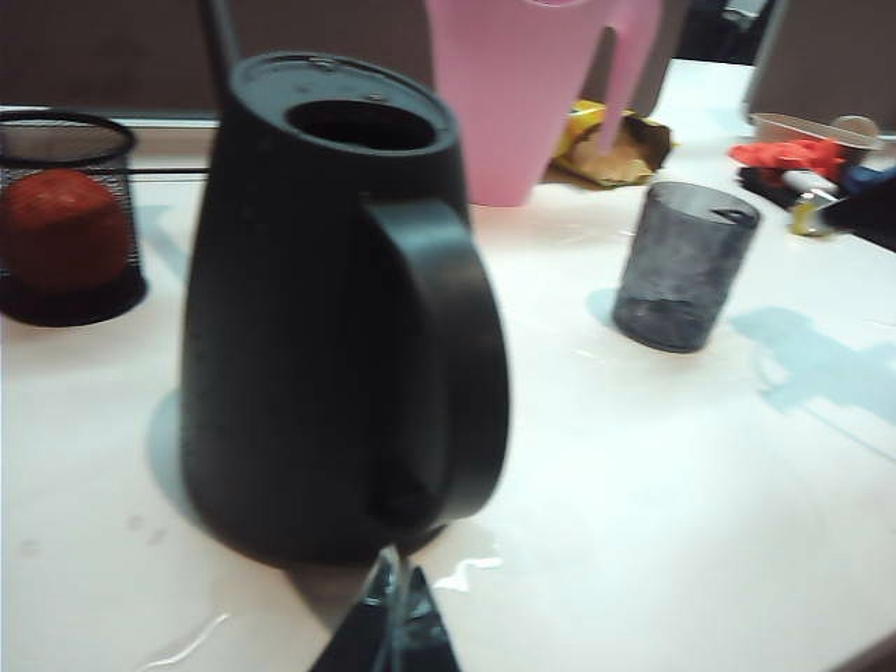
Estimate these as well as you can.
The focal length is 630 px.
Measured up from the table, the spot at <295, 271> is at 124 millimeters.
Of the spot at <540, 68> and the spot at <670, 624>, the spot at <670, 624> is lower.
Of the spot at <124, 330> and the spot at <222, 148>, the spot at <124, 330> is lower.
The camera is 222 millimeters above the table.
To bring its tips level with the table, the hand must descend 138 millimeters.
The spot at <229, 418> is 63 millimeters above the table.
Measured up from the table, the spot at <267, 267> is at 122 millimeters.
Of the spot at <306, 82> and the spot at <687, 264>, the spot at <306, 82> is higher.
